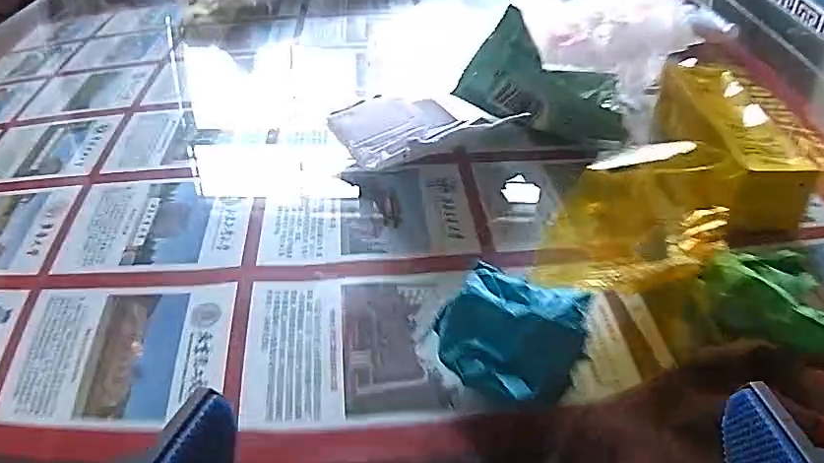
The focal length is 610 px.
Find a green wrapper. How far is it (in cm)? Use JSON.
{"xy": [538, 78], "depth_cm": 33.5}
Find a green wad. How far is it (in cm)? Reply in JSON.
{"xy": [774, 299], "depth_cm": 19.2}
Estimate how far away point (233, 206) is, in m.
0.275
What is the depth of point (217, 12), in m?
0.495
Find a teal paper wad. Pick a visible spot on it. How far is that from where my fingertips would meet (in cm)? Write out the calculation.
Where the fingertips would meet: pixel (479, 380), depth ≈ 13.1 cm
Teal paper wad: pixel (513, 339), depth ≈ 18.3 cm
Forward = object depth − fingertip depth = 18.3 − 13.1 = 5.2 cm
Right of the fingertips ≈ 1.0 cm
Down from the fingertips ≈ 0.1 cm
Distance = √(forward² + right² + down²) = √(5.2² + 1.0² + 0.1²) = 5.3 cm
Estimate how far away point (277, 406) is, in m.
0.191
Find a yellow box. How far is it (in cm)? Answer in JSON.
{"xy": [739, 147], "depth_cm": 27.9}
